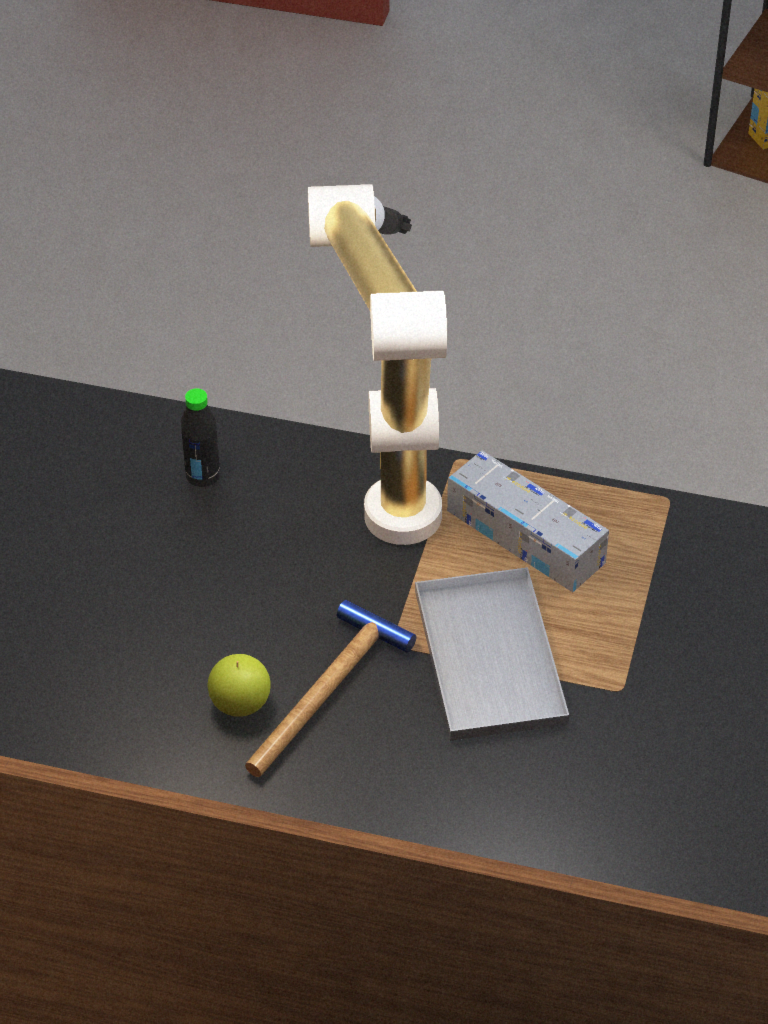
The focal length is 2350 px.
camera-to-hammer @ (331, 679) distance (m) ... 3.06
d(the tray @ (490, 654), the box @ (527, 520)) (m) ... 0.20
Distance (the hammer @ (331, 679), the bottle @ (199, 440)) (m) ... 0.42
closer: the box @ (527, 520) or the spot at pixel (73, 241) ... box @ (527, 520)
